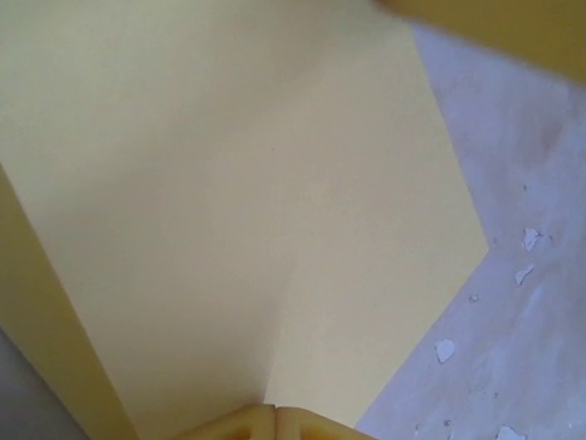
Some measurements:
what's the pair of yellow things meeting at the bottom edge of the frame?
Those look like the tips of the gripper's own fingers.
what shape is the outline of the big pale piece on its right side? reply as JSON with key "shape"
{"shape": "pointed corner with straight edges"}
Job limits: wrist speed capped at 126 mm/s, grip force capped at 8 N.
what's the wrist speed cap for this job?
126 mm/s
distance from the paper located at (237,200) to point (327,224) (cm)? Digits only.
2.1
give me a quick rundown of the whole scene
A flat, pale yellow, paper-like piece fills most of the view, with darker yellow parts at the left and top right. Under it on the right is a pale, worn surface with chipped white patches. Yellow gripper tips show at the bottom.
